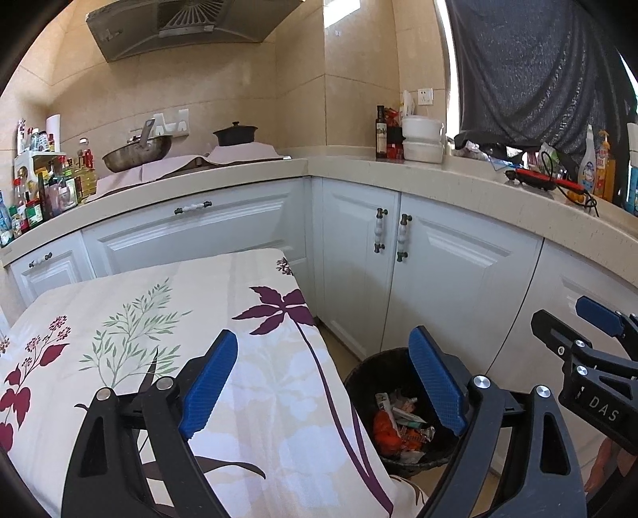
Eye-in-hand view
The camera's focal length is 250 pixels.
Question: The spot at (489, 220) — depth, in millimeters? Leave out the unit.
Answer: 366

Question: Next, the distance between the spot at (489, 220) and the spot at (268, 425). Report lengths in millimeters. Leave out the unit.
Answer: 460

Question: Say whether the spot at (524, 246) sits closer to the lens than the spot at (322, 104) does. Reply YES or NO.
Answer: YES

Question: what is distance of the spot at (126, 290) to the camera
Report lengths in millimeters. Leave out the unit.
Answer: 373

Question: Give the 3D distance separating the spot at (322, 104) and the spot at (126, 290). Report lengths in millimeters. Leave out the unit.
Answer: 922

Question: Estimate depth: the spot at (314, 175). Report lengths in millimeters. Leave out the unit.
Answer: 823

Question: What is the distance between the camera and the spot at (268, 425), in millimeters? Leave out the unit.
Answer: 179

